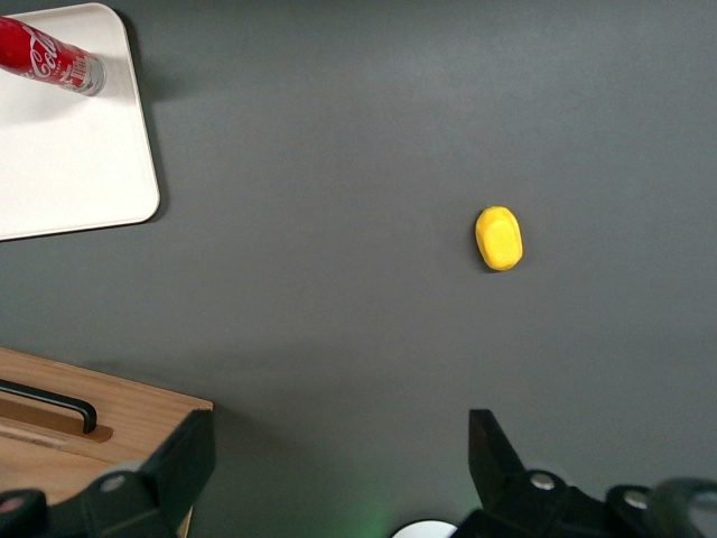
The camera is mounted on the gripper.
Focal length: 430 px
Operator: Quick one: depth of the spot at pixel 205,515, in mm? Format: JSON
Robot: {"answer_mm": 653}
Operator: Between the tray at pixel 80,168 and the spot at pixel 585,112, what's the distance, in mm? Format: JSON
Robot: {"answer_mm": 654}
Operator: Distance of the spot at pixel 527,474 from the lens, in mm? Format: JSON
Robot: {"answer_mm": 97}
